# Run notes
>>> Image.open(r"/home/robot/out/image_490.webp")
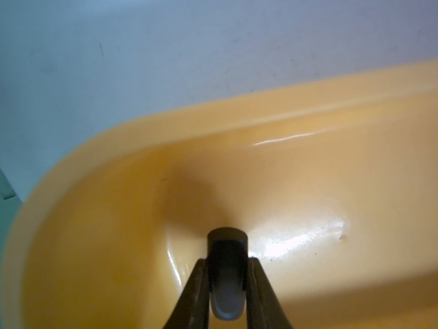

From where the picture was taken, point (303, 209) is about 10.4 cm away.
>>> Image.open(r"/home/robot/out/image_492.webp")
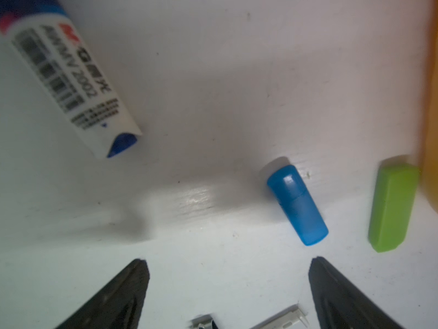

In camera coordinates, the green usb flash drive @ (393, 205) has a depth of 9.9 cm.
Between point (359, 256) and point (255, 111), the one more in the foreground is point (255, 111).
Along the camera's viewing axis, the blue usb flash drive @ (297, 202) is 9.6 cm out.
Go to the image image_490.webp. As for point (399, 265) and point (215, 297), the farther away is point (399, 265).
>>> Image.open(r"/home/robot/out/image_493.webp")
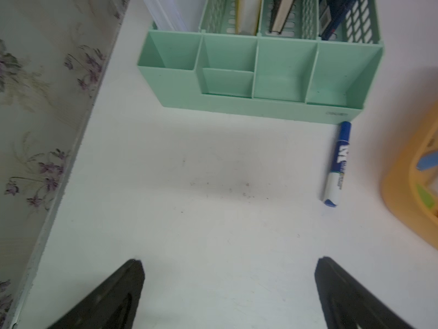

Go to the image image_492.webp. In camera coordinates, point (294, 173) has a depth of 9.1 cm.
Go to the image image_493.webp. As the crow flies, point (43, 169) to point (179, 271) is 29.1 cm.
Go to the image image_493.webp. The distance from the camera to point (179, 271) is 25.5 cm.
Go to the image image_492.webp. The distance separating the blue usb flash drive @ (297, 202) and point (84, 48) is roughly 10.9 cm.
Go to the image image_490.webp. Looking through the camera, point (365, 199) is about 10.0 cm away.
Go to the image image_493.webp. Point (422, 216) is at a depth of 19.0 cm.
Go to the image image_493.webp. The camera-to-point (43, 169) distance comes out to 33.9 cm.
